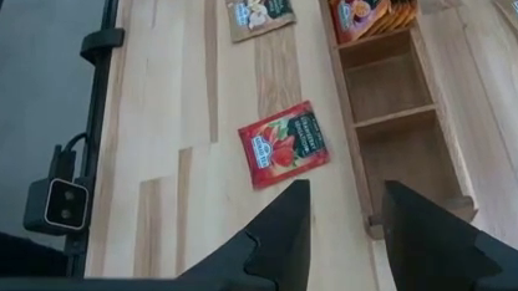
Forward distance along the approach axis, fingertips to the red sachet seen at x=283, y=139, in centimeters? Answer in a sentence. The axial distance from the jaws to the red sachet seen at x=283, y=139 is 25.5 centimeters.
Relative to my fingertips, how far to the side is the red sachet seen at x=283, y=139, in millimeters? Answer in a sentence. Measured left/right from the fingertips, the red sachet seen at x=283, y=139 sits 34 millimeters left.
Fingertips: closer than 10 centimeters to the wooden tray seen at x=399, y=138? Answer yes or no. No.
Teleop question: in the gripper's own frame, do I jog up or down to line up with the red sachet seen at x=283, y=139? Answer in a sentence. In gripper coordinates, the vertical direction toward the red sachet seen at x=283, y=139 is down.
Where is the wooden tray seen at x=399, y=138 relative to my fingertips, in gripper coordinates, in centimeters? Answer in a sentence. The TCP reaches the wooden tray seen at x=399, y=138 after a tool-frame translation of 6.7 centimeters right, 7.7 centimeters down and 22.2 centimeters forward.
